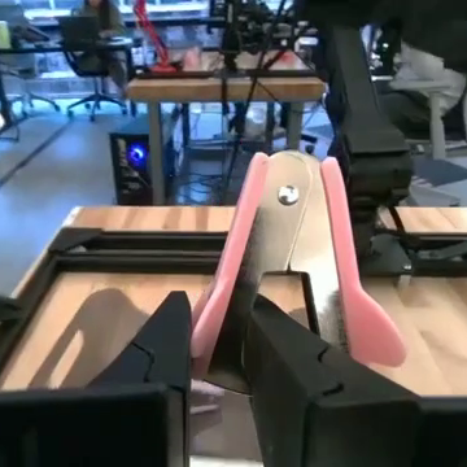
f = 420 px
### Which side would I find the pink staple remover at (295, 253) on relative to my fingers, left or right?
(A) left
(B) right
(B) right

